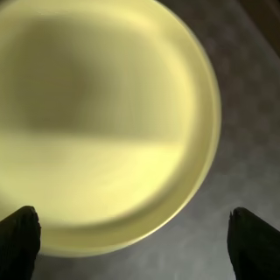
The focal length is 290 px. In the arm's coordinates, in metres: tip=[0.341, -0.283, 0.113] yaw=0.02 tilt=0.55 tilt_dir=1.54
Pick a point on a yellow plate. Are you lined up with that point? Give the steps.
Yellow plate: at (75, 105)
Going straight down, the gripper lands at: (124, 184)
Error right in the picture ≈ -0.037 m
Error up in the picture ≈ 0.058 m
Picture right, in the arm's axes = (cos(yaw), sin(yaw)) = (cos(0.02), sin(0.02)) = (1.000, 0.020)
Picture up, in the arm's axes = (-sin(yaw), cos(yaw)) = (-0.020, 1.000)
Move = error right * picture right + error up * picture up = -0.037 * (1.000, 0.020) + 0.058 * (-0.020, 1.000) = (-0.038, 0.057) m
New position = tip + move = (0.341, -0.283) + (-0.038, 0.057) = (0.303, -0.226) m
Distance to move = sqrt((-0.038)^2 + 0.057^2) = 0.069 m
Lined up (within 0.02 m)? 0.069 >= 0.02, so no
